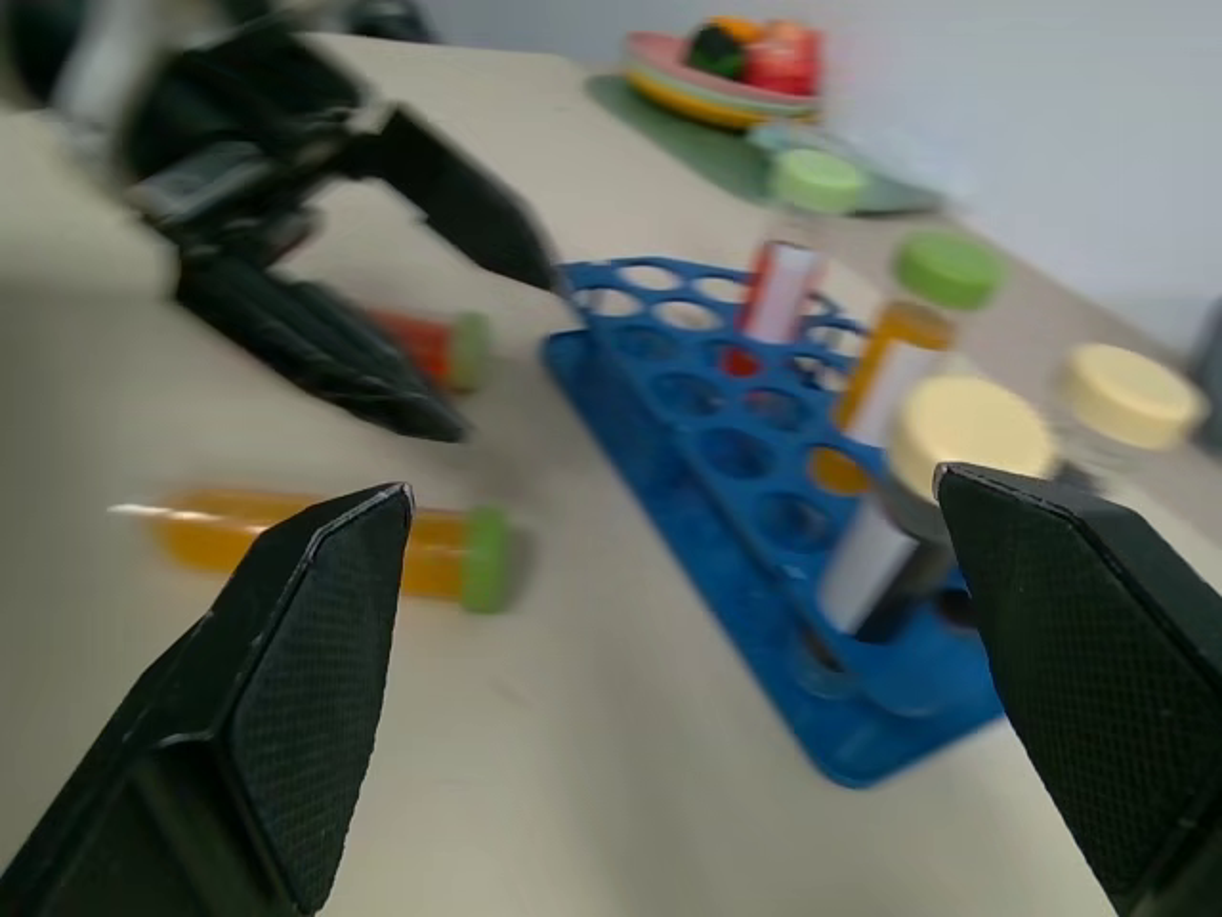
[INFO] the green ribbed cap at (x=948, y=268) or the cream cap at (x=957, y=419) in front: The cream cap.
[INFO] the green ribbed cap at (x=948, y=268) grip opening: 33 millimeters.
